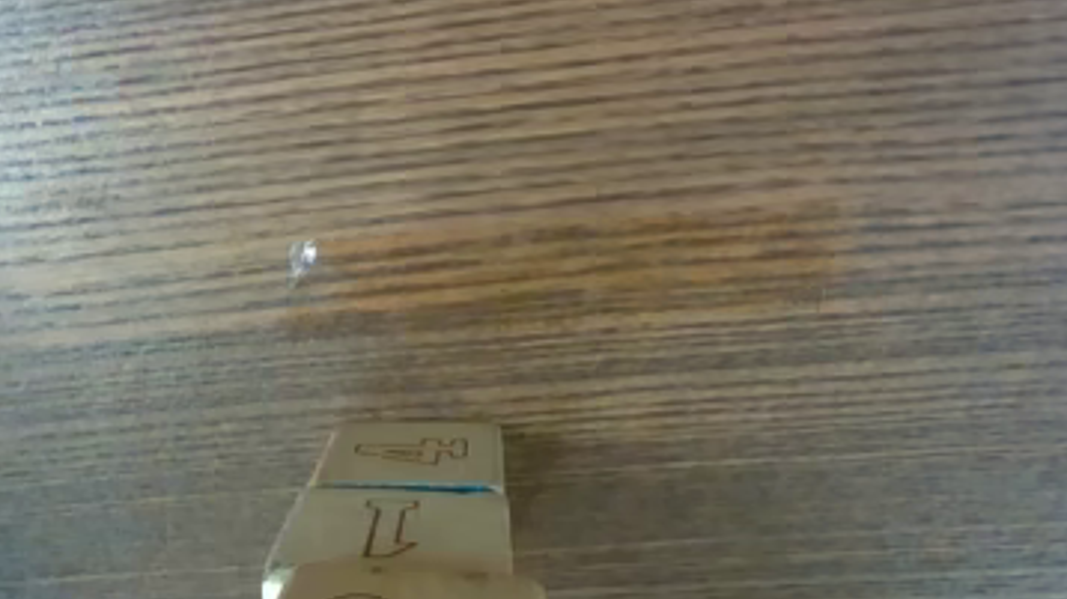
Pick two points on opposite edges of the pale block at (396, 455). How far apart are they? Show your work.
Real span ≈ 2.9 cm
Opposite edges: (323, 455), (502, 455)
Span in the image = 502 - 323 = 179 px
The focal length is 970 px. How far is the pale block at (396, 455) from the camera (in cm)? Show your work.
Depth = focal length × real span / span in the image = 970 × 2.9 / 179 = 15.7 cm
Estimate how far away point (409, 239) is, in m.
0.17
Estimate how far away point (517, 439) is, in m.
0.17
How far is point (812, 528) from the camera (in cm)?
17.2
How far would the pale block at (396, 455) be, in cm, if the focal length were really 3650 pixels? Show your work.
Depth = focal length × real span / span in the image = 3650 × 2.9 / 179 = 59.1 cm
